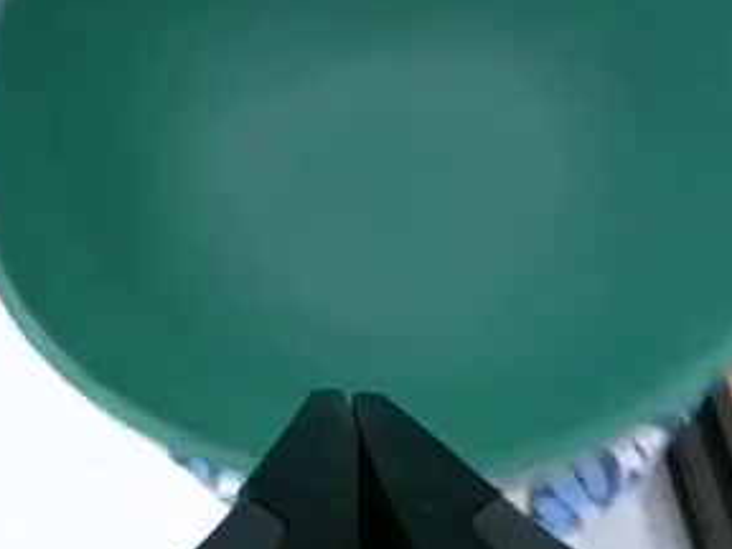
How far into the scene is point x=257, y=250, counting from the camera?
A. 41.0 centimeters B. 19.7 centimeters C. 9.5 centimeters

B.

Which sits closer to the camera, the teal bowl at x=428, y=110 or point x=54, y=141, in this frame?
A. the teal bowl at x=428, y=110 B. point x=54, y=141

B.

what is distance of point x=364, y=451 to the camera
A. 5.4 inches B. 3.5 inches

B.

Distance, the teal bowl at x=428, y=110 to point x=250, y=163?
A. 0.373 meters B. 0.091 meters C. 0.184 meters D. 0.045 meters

D.

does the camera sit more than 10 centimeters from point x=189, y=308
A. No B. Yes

B.

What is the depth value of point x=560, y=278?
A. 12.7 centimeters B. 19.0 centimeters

B.

